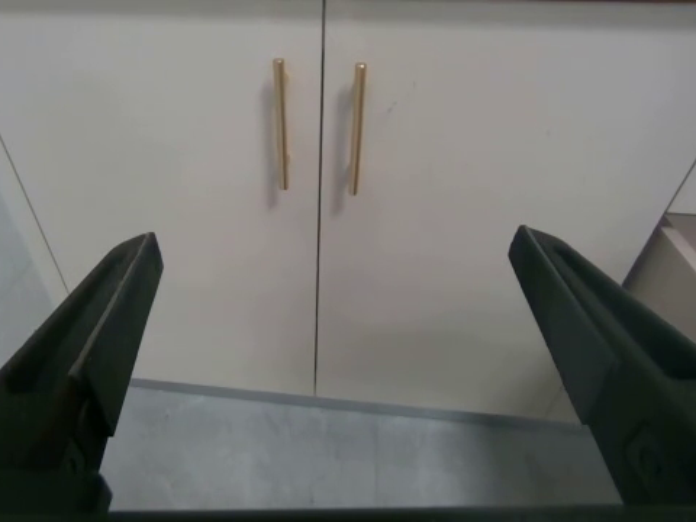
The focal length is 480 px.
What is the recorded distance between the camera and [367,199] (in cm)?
56.2

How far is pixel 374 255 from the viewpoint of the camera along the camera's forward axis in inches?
24.31

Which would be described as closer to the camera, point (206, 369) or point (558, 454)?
point (206, 369)

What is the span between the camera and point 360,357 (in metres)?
0.747

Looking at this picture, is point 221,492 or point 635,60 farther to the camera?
point 221,492

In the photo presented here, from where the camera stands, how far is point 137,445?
824 mm

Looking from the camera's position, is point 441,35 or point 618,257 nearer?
point 441,35

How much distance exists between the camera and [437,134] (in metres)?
0.510

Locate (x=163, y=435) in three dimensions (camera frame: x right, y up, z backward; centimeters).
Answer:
(-34.4, -32.5, -84.4)

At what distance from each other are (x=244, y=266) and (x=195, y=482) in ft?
1.419

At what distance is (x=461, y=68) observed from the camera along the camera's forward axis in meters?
0.466

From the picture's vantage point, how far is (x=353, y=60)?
458mm

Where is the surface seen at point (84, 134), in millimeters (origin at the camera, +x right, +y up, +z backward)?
(-294, 142, -504)

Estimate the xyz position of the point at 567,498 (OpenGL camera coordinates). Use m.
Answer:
(0.373, -0.406, -0.834)

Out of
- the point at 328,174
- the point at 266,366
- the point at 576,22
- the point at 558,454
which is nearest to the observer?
the point at 576,22

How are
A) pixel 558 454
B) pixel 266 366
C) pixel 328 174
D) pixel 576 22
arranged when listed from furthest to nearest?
pixel 558 454 → pixel 266 366 → pixel 328 174 → pixel 576 22

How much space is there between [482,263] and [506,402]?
32.0cm

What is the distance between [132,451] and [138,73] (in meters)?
0.668

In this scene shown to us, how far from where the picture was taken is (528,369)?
2.498 feet

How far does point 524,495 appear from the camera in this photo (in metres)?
0.831

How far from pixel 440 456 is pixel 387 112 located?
25.28 inches

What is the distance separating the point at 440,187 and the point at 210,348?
43.3 cm

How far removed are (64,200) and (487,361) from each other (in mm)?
643
